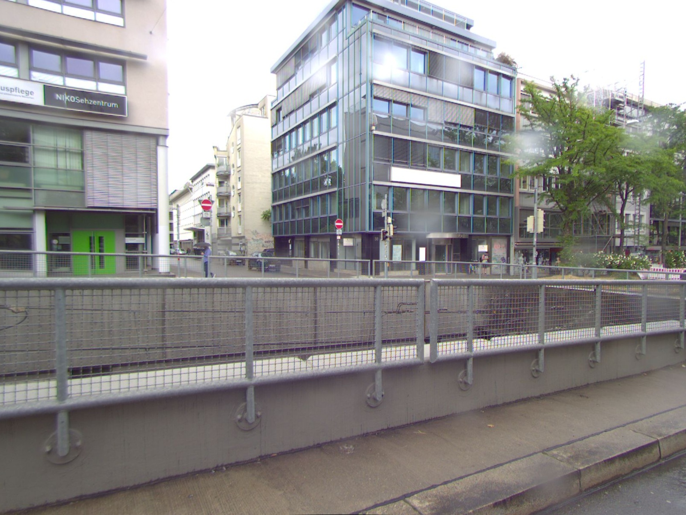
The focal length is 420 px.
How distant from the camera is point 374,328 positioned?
13.0 metres

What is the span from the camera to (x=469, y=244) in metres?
36.3

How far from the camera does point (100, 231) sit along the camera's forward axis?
21.1 m

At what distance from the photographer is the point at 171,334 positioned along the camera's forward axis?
9973mm

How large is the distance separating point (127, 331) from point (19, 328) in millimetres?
1958

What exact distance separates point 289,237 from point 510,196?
64.4 ft

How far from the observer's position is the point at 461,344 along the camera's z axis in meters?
14.8

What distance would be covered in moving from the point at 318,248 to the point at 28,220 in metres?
20.2

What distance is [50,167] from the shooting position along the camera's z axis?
62.0 ft

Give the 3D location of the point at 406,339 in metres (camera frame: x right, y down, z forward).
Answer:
(2.03, 2.54, 13.54)

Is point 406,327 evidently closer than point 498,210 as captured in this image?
Yes

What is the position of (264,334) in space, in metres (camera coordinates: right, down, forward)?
(-2.06, 1.95, 11.13)

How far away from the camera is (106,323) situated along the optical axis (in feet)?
30.4

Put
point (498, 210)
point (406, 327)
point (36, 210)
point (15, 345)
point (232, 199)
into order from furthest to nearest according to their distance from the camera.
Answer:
point (232, 199)
point (498, 210)
point (36, 210)
point (406, 327)
point (15, 345)

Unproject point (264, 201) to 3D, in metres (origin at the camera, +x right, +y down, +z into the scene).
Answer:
(-9.99, -6.90, 54.30)

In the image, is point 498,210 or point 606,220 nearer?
point 498,210

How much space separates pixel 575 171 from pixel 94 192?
28675mm

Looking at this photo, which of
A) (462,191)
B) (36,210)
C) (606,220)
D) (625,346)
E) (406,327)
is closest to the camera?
(625,346)

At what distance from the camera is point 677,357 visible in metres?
5.76

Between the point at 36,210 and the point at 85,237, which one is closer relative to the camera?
the point at 36,210

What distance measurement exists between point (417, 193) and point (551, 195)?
10.1 m

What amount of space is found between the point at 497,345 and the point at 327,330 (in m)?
7.37

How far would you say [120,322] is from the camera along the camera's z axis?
30.8 ft
